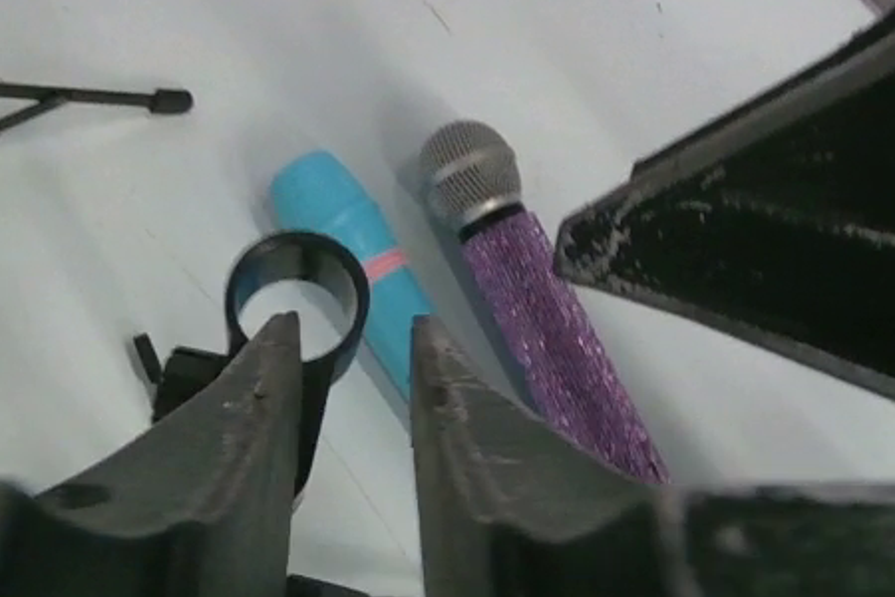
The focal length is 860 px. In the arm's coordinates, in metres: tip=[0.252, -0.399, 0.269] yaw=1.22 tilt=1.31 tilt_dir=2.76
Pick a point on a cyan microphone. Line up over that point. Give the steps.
Cyan microphone: pixel (319, 199)
Where the gripper would land: (294, 514)
Gap right in the image ≈ 0.006 m
Gap up in the image ≈ 0.135 m
Image right, in the arm's axes = (cos(yaw), sin(yaw)) = (cos(1.22), sin(1.22)) = (0.344, 0.939)
Image up, in the arm's axes = (-sin(yaw), cos(yaw)) = (-0.939, 0.344)
Move = gap right × image right + gap up × image up = 0.006 × (0.344, 0.939) + 0.135 × (-0.939, 0.344) = (-0.125, 0.052) m
Target = tip + move = (0.252, -0.399) + (-0.125, 0.052) = (0.127, -0.347) m
Distance to move = √((-0.125)² + 0.052²) = 0.135 m
Lined up already (within 0.02 m)? 0.135 ≥ 0.02, so no
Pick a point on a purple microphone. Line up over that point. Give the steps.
Purple microphone: pixel (472, 178)
Where the gripper would land: (294, 514)
Gap right in the image ≈ 0.078 m
Gap up in the image ≈ 0.148 m
Image right, in the arm's axes = (cos(yaw), sin(yaw)) = (cos(1.22), sin(1.22)) = (0.344, 0.939)
Image up, in the arm's axes = (-sin(yaw), cos(yaw)) = (-0.939, 0.344)
Move = gap right × image right + gap up × image up = 0.078 × (0.344, 0.939) + 0.148 × (-0.939, 0.344) = (-0.112, 0.124) m
Target = tip + move = (0.252, -0.399) + (-0.112, 0.124) = (0.140, -0.275) m
Distance to move = √((-0.112)² + 0.124²) = 0.167 m
Lined up already (within 0.02 m)? 0.167 ≥ 0.02, so no
